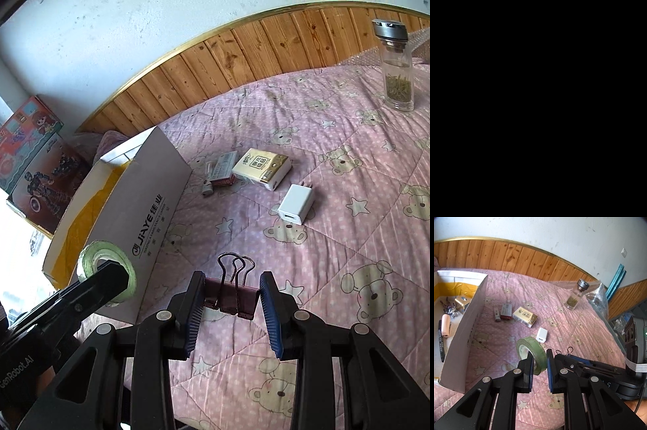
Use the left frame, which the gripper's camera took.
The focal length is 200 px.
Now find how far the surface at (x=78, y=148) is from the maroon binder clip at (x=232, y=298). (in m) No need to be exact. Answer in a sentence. The maroon binder clip at (x=232, y=298) and the surface at (x=78, y=148) sit about 1.13 meters from each other.
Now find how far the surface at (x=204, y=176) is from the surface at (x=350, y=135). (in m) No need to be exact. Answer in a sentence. The surface at (x=350, y=135) and the surface at (x=204, y=176) sit about 0.27 meters from each other.
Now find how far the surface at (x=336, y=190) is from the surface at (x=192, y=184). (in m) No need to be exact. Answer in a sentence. The surface at (x=192, y=184) and the surface at (x=336, y=190) sit about 0.25 meters from each other.
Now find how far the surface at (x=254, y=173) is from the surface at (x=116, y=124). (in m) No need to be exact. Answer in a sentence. The surface at (x=116, y=124) and the surface at (x=254, y=173) sit about 0.81 meters from each other.
